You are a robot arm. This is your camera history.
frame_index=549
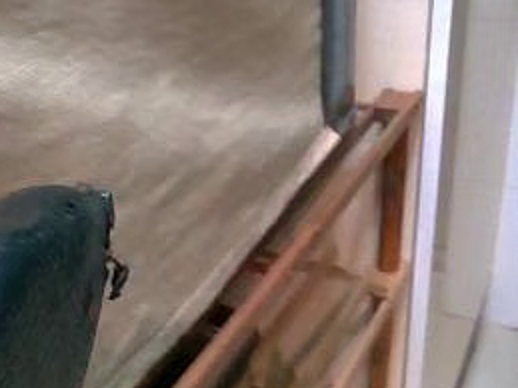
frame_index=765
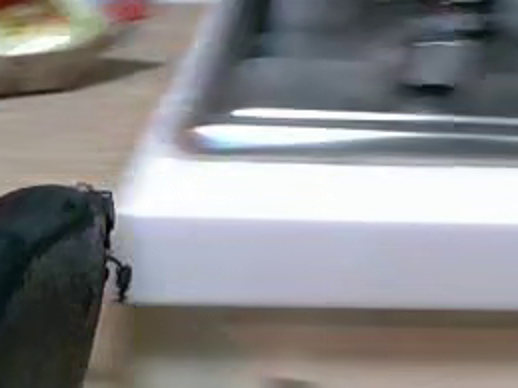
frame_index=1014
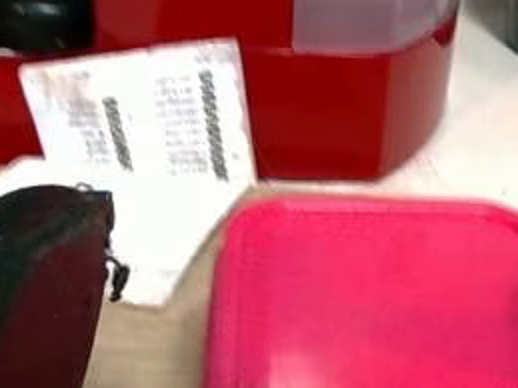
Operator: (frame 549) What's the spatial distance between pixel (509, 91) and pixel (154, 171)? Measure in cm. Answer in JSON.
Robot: {"answer_cm": 78}
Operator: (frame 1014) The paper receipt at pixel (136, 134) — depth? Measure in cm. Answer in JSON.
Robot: {"answer_cm": 25}
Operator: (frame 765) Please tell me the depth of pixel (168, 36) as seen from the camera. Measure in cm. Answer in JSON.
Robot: {"answer_cm": 46}
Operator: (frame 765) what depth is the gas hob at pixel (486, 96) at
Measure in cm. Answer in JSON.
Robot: {"answer_cm": 32}
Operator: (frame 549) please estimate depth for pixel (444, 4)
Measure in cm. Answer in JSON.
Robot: {"answer_cm": 66}
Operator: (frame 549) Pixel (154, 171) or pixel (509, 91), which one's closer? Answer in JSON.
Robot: {"answer": "pixel (154, 171)"}
